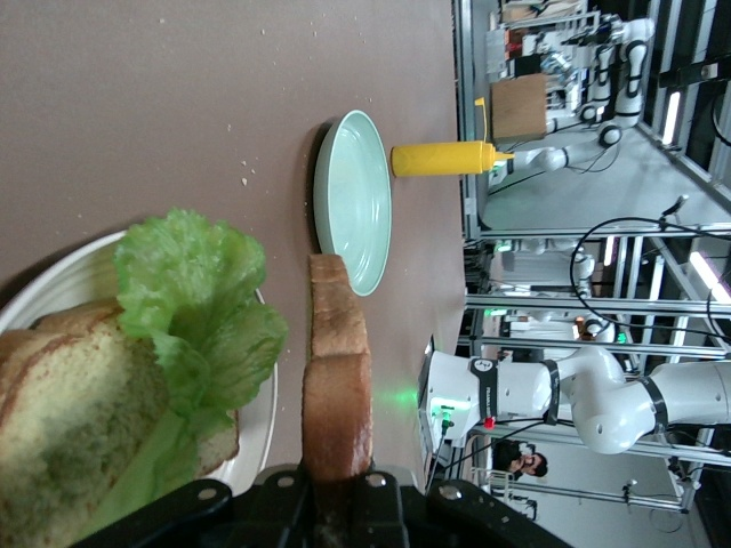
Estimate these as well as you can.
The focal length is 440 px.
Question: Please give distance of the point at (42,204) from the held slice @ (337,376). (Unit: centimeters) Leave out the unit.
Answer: 16.7

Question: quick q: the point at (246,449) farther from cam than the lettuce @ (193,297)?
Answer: yes

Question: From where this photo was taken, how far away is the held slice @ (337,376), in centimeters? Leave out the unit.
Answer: 12.4

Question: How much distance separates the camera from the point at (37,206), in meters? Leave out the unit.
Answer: 0.195

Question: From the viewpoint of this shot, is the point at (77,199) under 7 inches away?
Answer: no

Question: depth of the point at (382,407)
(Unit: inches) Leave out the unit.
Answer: 26.8

